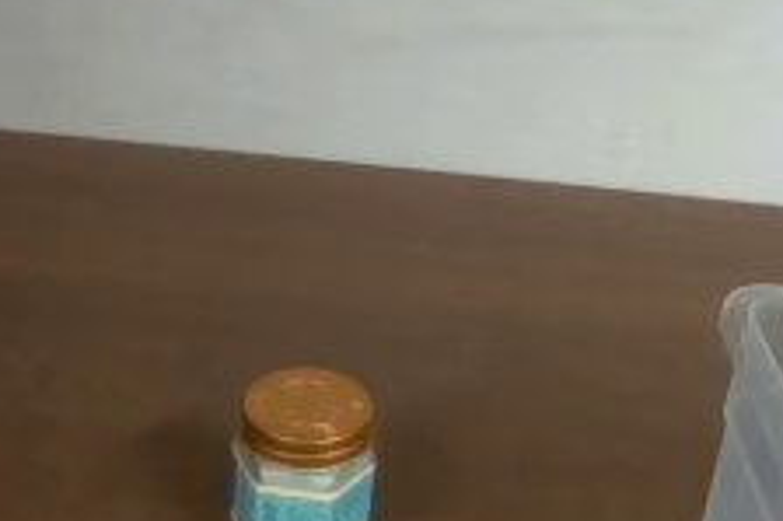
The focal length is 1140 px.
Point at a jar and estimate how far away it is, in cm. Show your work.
Position in the image: (312, 417)
Edges: (234, 463), (371, 469)
Span in the image = √((371 - 234)² + (469 - 463)²) = 137 px
Real span ≈ 4.1 cm
Depth = focal length × real span / span in the image = 1140 × 4.1 / 137 = 34.1 cm
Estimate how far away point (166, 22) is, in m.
0.593
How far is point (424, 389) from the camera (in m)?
0.449
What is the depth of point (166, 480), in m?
0.384
